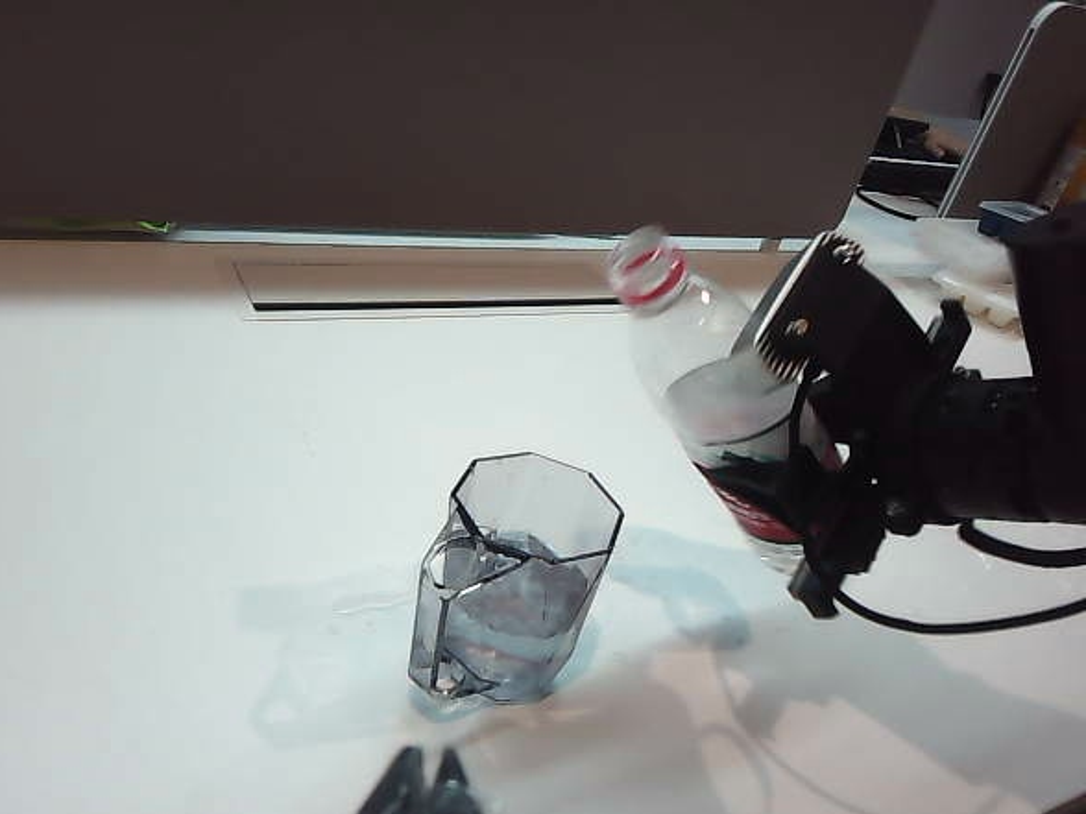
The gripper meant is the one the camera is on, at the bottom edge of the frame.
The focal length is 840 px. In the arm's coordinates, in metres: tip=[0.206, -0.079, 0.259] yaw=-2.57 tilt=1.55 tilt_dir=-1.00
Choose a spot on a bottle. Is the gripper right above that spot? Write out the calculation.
Bottle: pixel (697, 360)
Spot straight below the gripper: below the image
Gap right in the image ≈ 0.096 m
Gap up in the image ≈ 0.268 m
Image right, in the arm's axes = (cos(yaw), sin(yaw)) = (cos(-2.57), sin(-2.57)) = (-0.841, -0.541)
Image up, in the arm's axes = (-sin(yaw), cos(yaw)) = (0.541, -0.841)
Move = gap right × image right + gap up × image up = 0.096 × (-0.841, -0.541) + 0.268 × (0.541, -0.841) = (0.064, -0.277) m
Goal = tip + move = (0.206, -0.079) + (0.064, -0.277) = (0.270, -0.356) m
Distance to move = √(0.064² + (-0.277)²) = 0.284 m
Lined up (within 0.02 m)? 0.284 ≥ 0.02, so no
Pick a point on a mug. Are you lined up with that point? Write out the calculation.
Mug: pixel (514, 582)
Spot straight below the gripper: below the image
Gap right in the image ≈ 0.032 m
Gap up in the image ≈ 0.212 m
Image right, in the arm's axes = (cos(yaw), sin(yaw)) = (cos(-2.57), sin(-2.57)) = (-0.841, -0.541)
Image up, in the arm's axes = (-sin(yaw), cos(yaw)) = (0.541, -0.841)
Move = gap right × image right + gap up × image up = 0.032 × (-0.841, -0.541) + 0.212 × (0.541, -0.841) = (0.088, -0.196) m
Goal = tip + move = (0.206, -0.079) + (0.088, -0.196) = (0.294, -0.275) m
Distance to move = √(0.088² + (-0.196)²) = 0.215 m
Lined up (within 0.02 m)? 0.215 ≥ 0.02, so no
